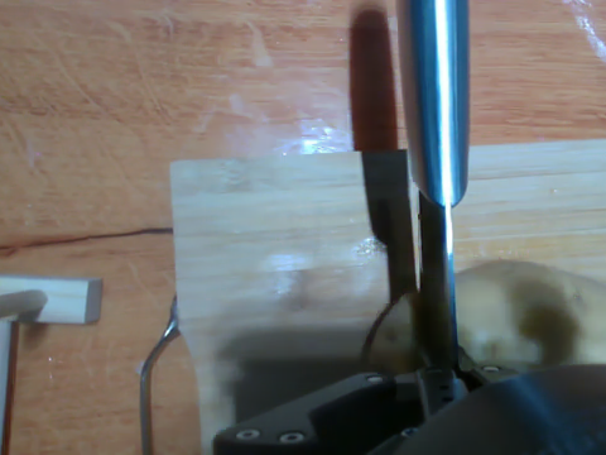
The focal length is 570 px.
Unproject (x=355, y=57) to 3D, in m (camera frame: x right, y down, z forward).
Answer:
(0.027, -0.089, 0.297)

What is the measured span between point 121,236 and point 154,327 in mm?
48

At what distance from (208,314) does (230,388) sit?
0.119ft

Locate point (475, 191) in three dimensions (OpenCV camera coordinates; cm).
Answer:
(8.6, -1.8, 28.0)

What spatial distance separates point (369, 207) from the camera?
0.278 meters

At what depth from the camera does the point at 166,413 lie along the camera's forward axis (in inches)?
11.24

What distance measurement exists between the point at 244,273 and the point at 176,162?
0.203 feet

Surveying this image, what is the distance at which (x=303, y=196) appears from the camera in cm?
27.7

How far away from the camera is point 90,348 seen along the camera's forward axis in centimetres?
28.7

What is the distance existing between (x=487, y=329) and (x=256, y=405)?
115 mm

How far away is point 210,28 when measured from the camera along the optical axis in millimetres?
296

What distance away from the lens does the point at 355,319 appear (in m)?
0.275

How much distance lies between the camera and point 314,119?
0.968 feet

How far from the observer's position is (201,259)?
27.4 centimetres

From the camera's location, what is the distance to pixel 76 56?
0.294 meters

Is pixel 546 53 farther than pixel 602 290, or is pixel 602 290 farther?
pixel 546 53

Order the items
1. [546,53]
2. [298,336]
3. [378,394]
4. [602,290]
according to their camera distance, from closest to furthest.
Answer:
[378,394]
[602,290]
[298,336]
[546,53]

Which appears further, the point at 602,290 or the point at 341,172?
the point at 341,172

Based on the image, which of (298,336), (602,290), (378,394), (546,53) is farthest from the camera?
(546,53)

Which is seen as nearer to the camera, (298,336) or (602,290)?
(602,290)

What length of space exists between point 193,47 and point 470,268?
177 mm

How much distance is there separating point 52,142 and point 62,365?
109mm

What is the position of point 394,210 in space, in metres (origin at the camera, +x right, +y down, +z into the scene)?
(0.045, -0.008, 0.278)
